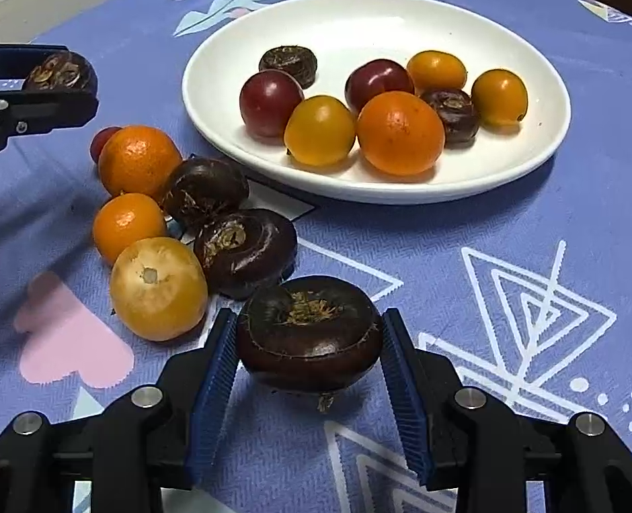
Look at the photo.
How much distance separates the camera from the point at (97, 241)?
17.4 cm
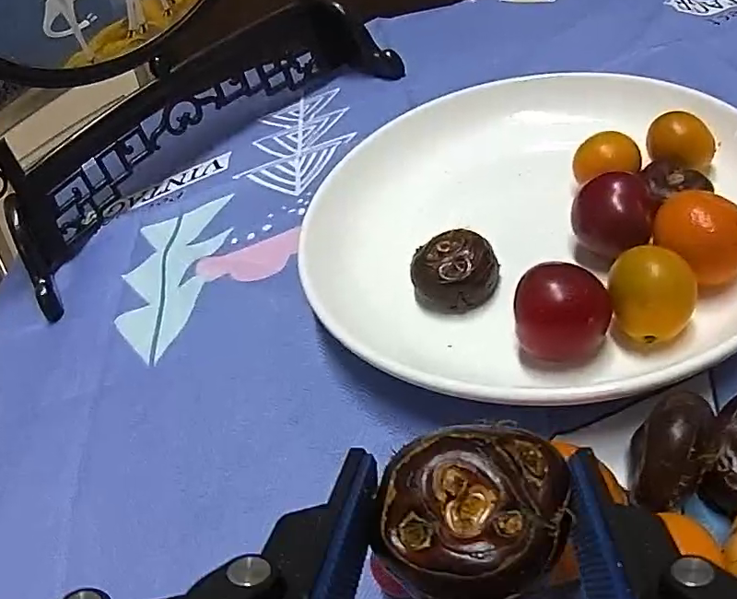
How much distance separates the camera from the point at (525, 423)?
21.1 cm
